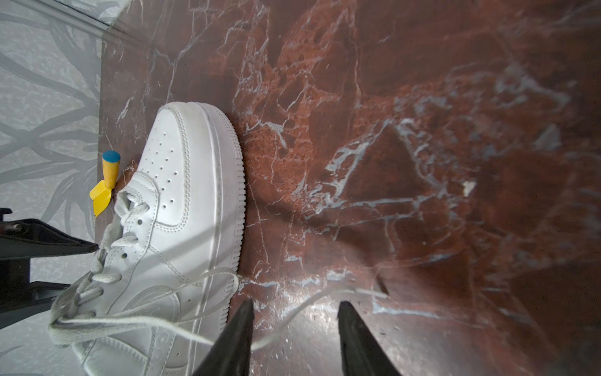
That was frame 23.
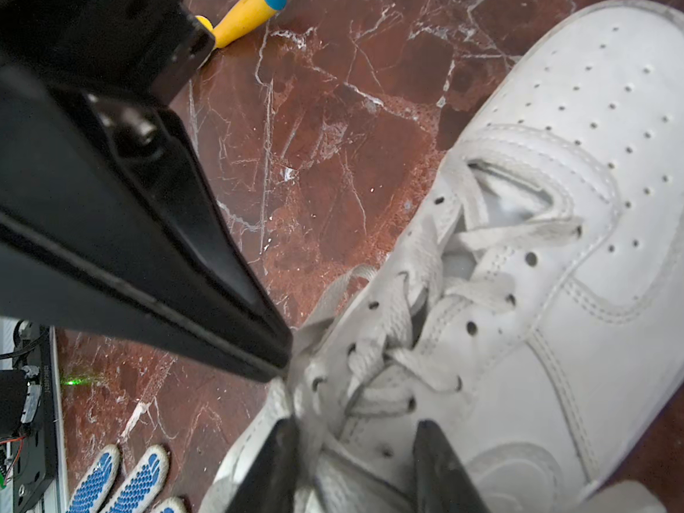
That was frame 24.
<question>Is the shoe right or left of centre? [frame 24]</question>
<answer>Right.</answer>
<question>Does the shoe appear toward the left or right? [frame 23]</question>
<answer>Left.</answer>
